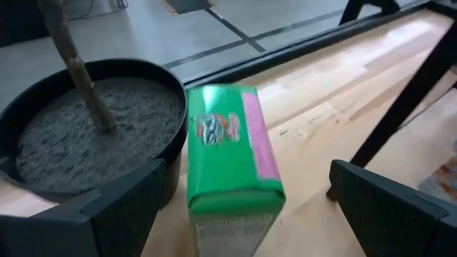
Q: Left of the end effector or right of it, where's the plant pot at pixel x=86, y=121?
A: left
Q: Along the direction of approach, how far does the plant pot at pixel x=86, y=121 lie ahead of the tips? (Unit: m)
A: ~0.063 metres
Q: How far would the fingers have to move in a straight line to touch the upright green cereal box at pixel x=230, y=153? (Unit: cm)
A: ~1.7 centimetres
